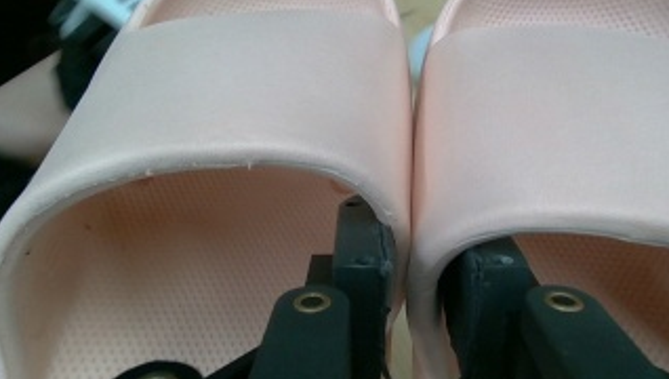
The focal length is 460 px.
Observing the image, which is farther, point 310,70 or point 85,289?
point 85,289

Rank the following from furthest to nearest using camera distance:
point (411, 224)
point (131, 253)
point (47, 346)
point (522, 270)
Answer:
point (131, 253) → point (47, 346) → point (411, 224) → point (522, 270)

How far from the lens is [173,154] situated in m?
0.087

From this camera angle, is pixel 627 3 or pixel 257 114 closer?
pixel 257 114

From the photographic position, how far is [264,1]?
175mm

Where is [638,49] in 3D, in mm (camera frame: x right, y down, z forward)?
(69, -32, 98)

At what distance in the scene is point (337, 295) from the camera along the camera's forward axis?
0.233ft

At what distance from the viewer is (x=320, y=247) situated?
166 mm

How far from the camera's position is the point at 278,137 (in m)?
0.087

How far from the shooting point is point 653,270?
12.1 centimetres

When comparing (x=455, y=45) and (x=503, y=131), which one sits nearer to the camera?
(x=503, y=131)

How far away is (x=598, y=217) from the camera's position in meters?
0.070

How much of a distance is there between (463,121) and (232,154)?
1.86 inches

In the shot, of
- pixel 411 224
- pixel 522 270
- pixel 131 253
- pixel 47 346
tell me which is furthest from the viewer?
pixel 131 253

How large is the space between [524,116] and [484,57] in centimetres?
2.7

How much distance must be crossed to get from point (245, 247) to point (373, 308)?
0.094 meters

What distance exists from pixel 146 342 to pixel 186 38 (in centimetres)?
8.4

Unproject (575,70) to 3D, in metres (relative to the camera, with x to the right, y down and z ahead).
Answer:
(0.051, -0.025, 0.093)

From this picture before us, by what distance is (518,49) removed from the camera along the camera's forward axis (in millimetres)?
105

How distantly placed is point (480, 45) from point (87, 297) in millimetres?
127

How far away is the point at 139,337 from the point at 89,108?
6.8 centimetres

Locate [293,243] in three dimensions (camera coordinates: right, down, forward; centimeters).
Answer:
(-1.4, 1.9, 16.6)

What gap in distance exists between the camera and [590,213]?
0.070 m
